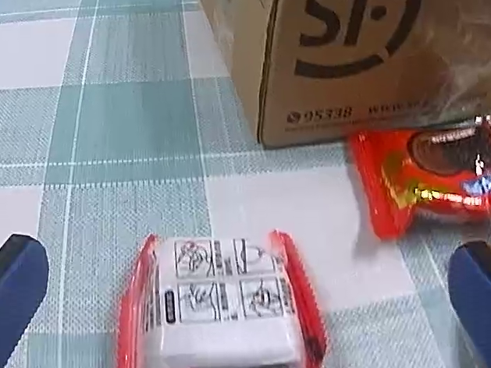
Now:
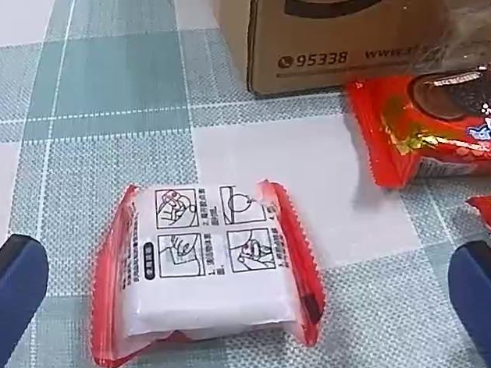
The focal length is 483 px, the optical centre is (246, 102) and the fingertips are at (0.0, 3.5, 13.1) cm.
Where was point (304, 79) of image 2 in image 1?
[310, 132]
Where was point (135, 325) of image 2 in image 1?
[157, 364]
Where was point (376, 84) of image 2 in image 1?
[378, 138]
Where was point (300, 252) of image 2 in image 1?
[304, 298]
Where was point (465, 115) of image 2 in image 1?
[459, 171]
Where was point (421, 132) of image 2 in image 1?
[417, 187]
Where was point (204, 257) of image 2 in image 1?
[219, 303]
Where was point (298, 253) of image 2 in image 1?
[303, 299]
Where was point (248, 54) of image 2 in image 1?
[259, 110]
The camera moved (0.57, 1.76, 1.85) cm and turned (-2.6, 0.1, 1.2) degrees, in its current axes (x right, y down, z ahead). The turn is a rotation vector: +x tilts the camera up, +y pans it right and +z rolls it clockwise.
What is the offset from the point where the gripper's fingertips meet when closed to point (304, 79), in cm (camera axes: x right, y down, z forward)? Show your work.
Same point in image 1: (310, 132)
Lens distortion: small
Without the rotation = (310, 132) rotated by (2.6, -0.1, -1.2) degrees = (309, 109)
Shift in y = 109 − 79 = 30 px
Pixels from centre = 109 − 102 = 7 px
Depth = (focal length × move down − pixels from centre × move ahead) / shift = (483 × 1.76 − 7 × 1.85) / 30 = (850.08 − 12.95) / 30 = 837.13 / 30 = 27.9 cm
Right of the camera = (x − centre x) × depth / focal length = (304 − 246) × 27.9 / 483 = 3.4 cm
Down from the camera = (y − centre y) × depth / focal length = (79 − 102) × 27.9 / 483 = -1.3 cm
From the fingertips = (right, down, depth) − fingertips = (3.4, -1.3, 27.9) − (0.0, 3.5, 13.1) = (3.4, -4.8, 14.8) cm
Would closing now pinch that exact spot? no
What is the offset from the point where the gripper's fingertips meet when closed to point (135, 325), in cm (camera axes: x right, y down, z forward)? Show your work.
Same point in image 1: (157, 364)
Lens distortion: noticeable, but triangulation still works here
Without the rotation = (157, 364) rotated by (2.6, -0.1, -1.2) degrees = (163, 338)
Shift in x = 163 − 135 = 28 px
Pixels from centre = 163 − 246 = -83 px
Depth = (focal length × move right − pixels from centre × move ahead) / shift = (483 × 0.57 − (-83) × 1.85) / 28 = (275.31 − (-153.55)) / 28 = 428.86 / 28 = 15.3 cm
Right of the camera ≈ -3.9 cm
Down from the camera ≈ 7.8 cm
From the fingertips = (right, down, depth) − fingertips = (-3.9, 7.8, 15.3) − (0.0, 3.5, 13.1) = (-3.9, 4.3, 2.2) cm
Would closing now pinch that exact spot? no
